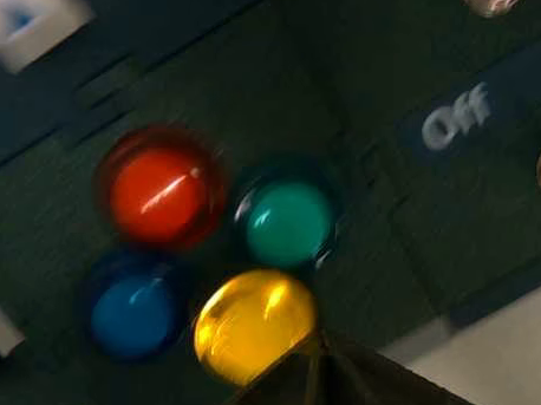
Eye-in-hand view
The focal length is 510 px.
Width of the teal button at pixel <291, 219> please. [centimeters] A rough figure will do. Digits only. 2
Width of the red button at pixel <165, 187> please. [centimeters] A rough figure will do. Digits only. 3
